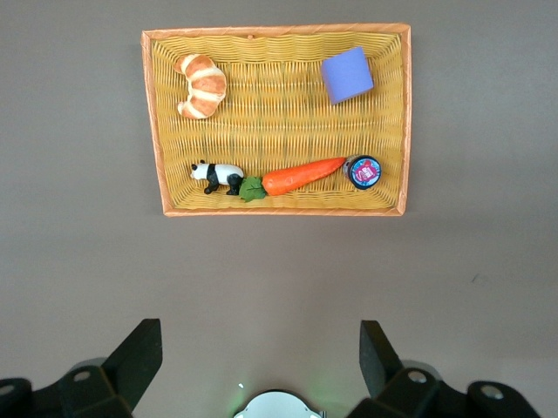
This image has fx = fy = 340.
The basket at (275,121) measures 27.8 cm across.
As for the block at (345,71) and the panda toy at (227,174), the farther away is the panda toy.
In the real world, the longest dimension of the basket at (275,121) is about 39.7 cm.
